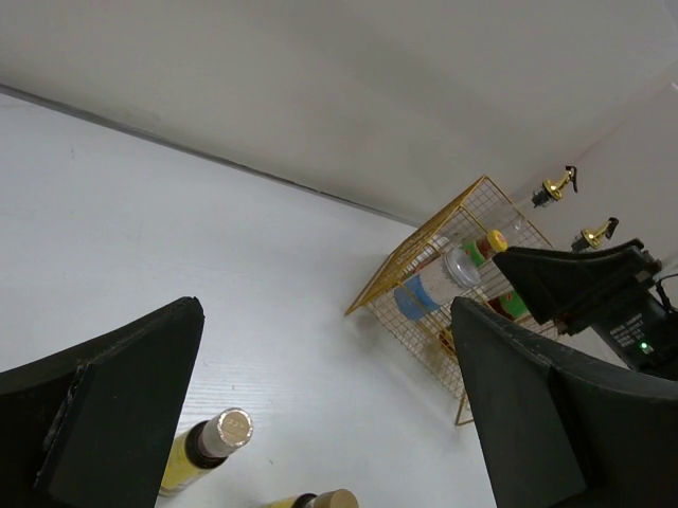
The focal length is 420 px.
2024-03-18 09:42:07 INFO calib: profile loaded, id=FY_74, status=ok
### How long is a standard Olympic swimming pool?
50 metres

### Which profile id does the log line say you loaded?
FY_74

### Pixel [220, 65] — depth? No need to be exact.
553 mm

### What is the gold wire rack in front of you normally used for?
It is normally used for holding and organizing bottles and jars.

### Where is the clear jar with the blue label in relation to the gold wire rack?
The jar is inside the gold wire rack.

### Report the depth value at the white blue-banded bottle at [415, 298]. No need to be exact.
571 mm

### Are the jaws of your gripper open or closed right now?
They are open.

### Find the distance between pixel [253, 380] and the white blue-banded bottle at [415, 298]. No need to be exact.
239 mm

